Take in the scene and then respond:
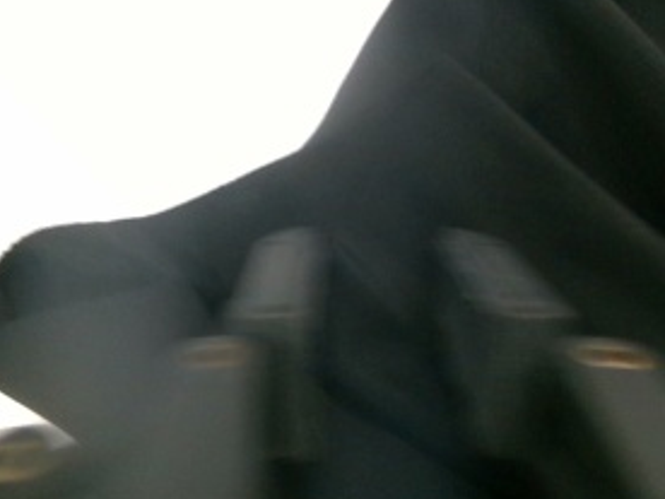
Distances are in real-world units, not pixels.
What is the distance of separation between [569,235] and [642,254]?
0.075ft

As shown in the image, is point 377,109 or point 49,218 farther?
point 377,109

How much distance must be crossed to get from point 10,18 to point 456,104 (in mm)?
145

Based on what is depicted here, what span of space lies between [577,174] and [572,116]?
0.020m

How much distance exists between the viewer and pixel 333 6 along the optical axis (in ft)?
0.535

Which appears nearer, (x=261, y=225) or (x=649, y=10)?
(x=261, y=225)

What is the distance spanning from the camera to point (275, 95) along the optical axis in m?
0.150

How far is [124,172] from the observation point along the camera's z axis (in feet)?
0.435

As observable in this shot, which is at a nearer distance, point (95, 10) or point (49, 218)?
point (49, 218)

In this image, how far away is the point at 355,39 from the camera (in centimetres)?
15.7

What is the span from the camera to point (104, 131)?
147 mm

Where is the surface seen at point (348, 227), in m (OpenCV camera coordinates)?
(0.005, -0.006, 0.150)

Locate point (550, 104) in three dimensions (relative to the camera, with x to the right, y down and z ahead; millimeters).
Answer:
(73, -48, 173)

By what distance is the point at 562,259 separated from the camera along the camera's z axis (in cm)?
15.5

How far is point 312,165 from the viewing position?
0.509ft

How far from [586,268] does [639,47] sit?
7.9cm

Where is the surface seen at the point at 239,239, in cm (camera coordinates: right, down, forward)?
(-2.4, -0.3, 13.5)

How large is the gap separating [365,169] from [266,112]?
3.5cm

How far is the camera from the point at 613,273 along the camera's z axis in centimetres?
15.6

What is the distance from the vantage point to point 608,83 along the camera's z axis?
17.2cm

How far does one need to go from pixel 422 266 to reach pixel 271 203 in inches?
1.81
